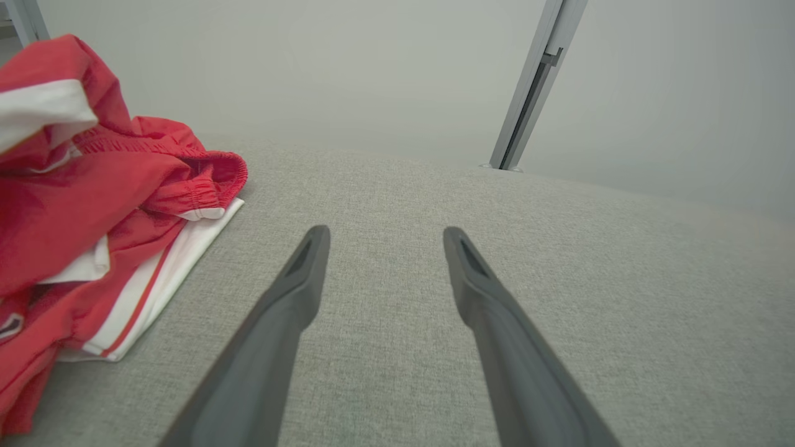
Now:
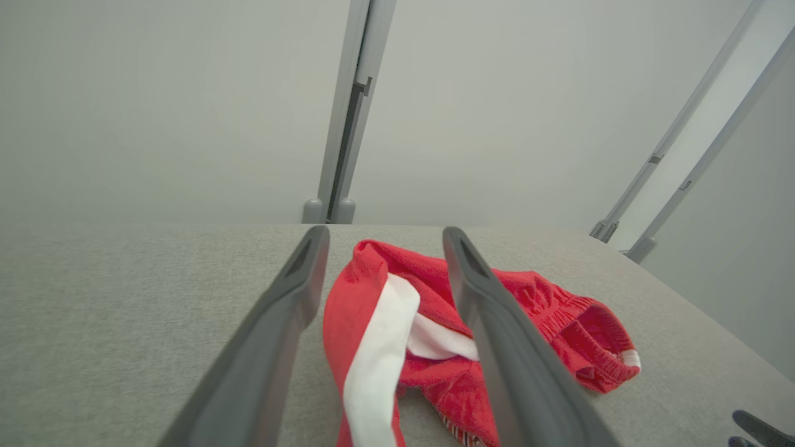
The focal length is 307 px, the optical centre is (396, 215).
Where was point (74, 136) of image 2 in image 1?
[328, 97]
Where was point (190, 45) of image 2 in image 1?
[418, 25]
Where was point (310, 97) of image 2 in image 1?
[502, 68]
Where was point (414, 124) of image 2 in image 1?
[599, 95]
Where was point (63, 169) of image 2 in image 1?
[316, 121]
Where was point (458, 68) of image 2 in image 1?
[659, 36]
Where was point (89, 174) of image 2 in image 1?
[331, 126]
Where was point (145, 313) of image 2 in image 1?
[415, 191]
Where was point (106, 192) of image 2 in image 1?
[338, 141]
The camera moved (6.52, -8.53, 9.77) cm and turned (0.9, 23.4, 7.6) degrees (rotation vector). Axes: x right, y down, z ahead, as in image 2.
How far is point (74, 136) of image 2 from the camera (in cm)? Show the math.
In image 1: (328, 97)
Lens distortion: too large to triangulate
Estimated depth ≈ 44.5 cm
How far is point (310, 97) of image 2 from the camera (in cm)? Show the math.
In image 1: (502, 68)
Lens distortion: small
Without the rotation = (502, 68) rotated by (-0.9, -23.4, -7.6) degrees = (354, 76)
Parallax in x = 354 − 310 = 44 px
Pixels from centre = 354 − 396 = -42 px
Depth = (focal length × move right − pixels from centre × move ahead) / parallax = (307 × 6.52 − (-42) × 9.77) / 44 = (2001.64 − (-410.34)) / 44 = 2411.98 / 44 = 54.8 cm
